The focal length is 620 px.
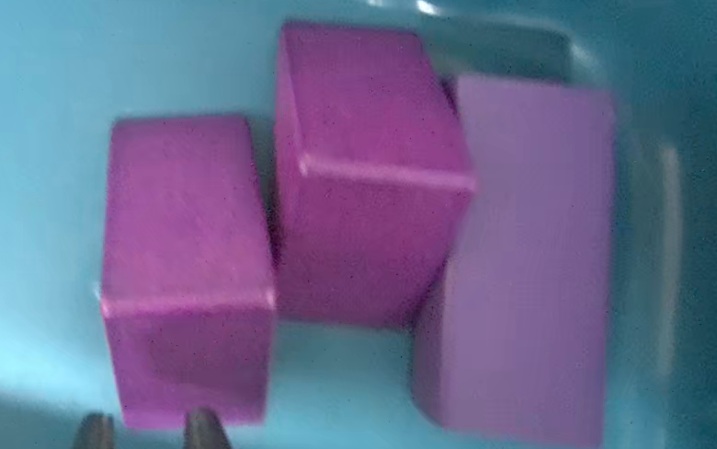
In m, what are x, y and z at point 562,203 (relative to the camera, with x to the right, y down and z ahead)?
(0.034, -0.005, 0.130)

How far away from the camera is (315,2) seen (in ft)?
0.430

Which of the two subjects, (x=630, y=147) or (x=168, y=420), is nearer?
(x=168, y=420)

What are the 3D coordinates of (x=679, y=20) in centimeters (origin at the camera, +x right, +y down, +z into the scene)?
(5.5, -3.5, 13.1)

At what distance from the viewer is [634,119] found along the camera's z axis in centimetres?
14.8

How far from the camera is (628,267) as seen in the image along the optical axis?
150 mm

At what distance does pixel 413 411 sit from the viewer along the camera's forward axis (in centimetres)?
14.4

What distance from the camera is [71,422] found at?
12.5 cm

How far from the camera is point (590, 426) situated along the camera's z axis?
0.436ft

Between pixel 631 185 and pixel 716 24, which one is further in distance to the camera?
pixel 631 185

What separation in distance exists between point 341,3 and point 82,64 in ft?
0.186

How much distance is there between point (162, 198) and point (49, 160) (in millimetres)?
31

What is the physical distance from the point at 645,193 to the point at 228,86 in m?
0.085

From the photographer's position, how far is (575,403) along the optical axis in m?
0.132

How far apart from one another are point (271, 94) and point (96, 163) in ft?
0.130

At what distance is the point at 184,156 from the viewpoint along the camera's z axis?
11.5cm

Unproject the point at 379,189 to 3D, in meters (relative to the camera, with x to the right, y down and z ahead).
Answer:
(0.003, -0.006, 0.110)

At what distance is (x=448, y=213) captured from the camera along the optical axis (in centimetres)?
11.6

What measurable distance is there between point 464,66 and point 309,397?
71mm

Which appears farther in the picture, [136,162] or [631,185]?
[631,185]

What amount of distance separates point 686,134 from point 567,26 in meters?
0.028
